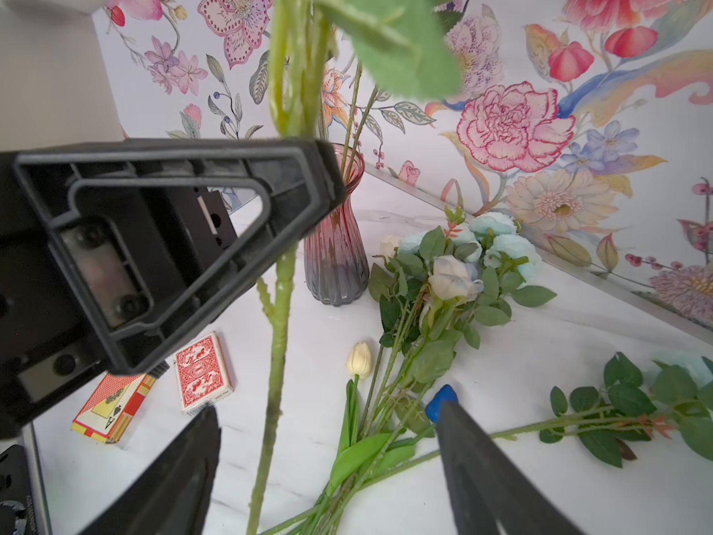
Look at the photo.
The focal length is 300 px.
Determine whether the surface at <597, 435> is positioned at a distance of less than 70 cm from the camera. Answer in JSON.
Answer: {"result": true}
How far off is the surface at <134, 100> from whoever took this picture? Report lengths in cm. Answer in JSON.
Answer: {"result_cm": 46.3}
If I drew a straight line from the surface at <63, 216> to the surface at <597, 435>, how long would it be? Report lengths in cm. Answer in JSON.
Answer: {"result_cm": 47.3}
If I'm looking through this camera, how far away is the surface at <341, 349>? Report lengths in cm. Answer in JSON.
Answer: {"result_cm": 44.1}
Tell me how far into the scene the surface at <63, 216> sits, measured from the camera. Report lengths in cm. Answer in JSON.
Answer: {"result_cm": 6.5}
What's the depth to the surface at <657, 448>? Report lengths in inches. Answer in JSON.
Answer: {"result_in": 14.2}
